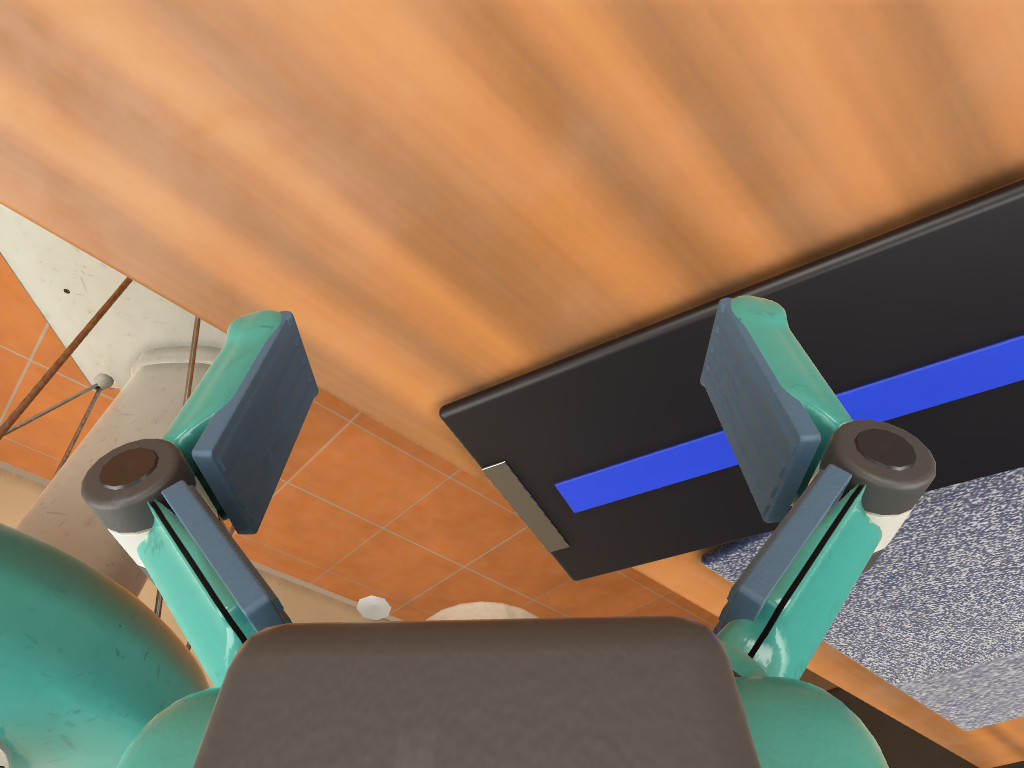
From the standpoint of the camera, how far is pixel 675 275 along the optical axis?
22.6cm

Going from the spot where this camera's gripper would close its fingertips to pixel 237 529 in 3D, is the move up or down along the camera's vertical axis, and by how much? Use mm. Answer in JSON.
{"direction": "down", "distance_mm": 37}

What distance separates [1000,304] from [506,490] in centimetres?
22.3

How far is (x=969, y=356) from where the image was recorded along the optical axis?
233mm

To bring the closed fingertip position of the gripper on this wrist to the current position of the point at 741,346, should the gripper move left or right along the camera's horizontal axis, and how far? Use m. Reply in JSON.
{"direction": "right", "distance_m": 0.048}

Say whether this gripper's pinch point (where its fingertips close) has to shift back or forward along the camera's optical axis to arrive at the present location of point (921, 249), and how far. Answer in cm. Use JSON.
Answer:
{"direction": "forward", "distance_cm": 7.0}

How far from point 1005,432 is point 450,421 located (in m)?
0.257

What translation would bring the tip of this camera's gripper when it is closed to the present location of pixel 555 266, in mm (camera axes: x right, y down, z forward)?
(18, -37, 87)

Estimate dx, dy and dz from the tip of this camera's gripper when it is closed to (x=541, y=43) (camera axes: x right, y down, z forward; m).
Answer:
(0.010, -0.094, 0.037)

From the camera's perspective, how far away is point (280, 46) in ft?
0.566

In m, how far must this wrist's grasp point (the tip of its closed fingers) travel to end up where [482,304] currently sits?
0.101

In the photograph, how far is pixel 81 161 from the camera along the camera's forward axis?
0.637 ft

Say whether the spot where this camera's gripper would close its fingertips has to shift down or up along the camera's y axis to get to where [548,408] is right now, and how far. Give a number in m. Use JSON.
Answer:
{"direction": "down", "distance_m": 0.021}

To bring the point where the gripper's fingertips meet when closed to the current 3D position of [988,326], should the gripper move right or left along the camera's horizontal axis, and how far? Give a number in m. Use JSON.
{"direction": "right", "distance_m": 0.191}

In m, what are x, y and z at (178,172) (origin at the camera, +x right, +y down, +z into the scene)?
(-0.116, -0.074, 0.197)

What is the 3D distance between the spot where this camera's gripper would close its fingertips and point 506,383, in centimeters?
11.9

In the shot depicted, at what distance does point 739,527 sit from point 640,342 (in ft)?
0.469

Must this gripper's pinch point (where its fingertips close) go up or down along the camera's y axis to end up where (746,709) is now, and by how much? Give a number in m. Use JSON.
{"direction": "down", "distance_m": 0.039}

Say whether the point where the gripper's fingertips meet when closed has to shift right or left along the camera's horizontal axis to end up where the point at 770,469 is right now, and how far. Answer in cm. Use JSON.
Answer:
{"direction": "right", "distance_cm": 5.0}

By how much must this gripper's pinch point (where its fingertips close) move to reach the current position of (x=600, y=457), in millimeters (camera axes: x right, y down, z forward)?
(45, 46, 143)
